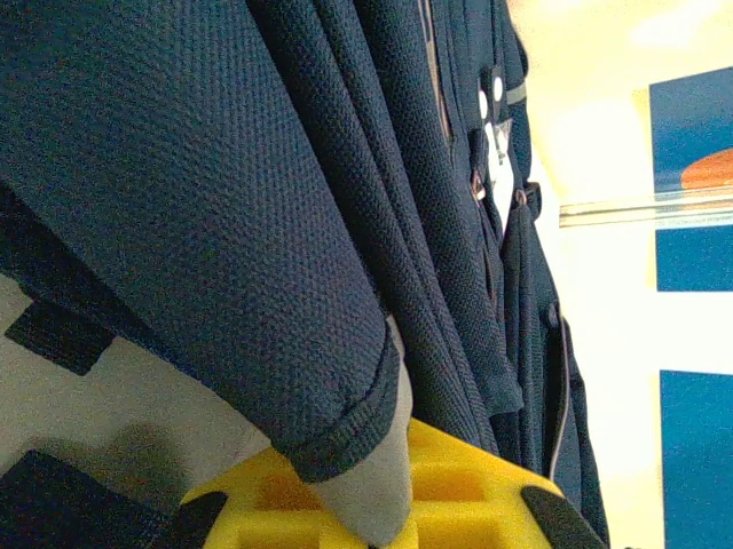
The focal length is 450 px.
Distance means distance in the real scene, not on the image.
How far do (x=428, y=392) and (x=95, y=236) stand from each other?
69mm

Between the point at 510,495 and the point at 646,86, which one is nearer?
the point at 510,495

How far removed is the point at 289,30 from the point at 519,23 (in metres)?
0.418

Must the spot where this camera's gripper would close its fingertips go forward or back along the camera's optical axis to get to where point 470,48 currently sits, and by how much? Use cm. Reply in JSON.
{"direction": "forward", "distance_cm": 14.2}

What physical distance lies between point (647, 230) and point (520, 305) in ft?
1.808

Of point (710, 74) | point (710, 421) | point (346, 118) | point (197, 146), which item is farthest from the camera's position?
point (710, 421)

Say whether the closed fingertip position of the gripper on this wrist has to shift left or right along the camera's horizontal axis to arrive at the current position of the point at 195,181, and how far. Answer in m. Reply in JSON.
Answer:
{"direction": "left", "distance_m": 0.020}

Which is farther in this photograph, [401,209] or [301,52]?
[401,209]

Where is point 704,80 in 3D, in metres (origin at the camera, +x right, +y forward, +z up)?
(0.331, 0.438, 0.188)

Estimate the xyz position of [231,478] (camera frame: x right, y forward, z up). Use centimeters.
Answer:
(-2.0, 6.7, -3.1)

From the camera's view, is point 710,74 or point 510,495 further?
point 710,74

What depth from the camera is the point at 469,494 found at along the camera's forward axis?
71mm

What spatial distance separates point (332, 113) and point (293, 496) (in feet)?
0.197

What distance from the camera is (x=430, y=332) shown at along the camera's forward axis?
0.091 meters

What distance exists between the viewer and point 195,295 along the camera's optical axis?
0.049 m

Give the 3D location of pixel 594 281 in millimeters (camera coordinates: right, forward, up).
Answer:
(351, 692, -15)

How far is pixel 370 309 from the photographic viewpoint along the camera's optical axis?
61 mm

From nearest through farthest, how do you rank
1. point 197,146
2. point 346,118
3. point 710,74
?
point 197,146, point 346,118, point 710,74

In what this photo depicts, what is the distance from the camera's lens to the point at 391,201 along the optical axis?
0.281 ft

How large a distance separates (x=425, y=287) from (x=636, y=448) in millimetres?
662

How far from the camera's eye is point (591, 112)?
50.6cm

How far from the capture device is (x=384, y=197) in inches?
3.15

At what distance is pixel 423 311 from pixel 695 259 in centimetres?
70.9

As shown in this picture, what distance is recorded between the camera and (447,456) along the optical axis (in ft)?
0.239

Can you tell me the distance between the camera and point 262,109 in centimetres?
5.3

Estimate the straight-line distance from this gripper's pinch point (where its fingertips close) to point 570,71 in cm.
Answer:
47.7

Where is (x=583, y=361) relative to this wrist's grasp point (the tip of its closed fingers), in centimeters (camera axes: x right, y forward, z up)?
(31.9, 57.2, -9.9)
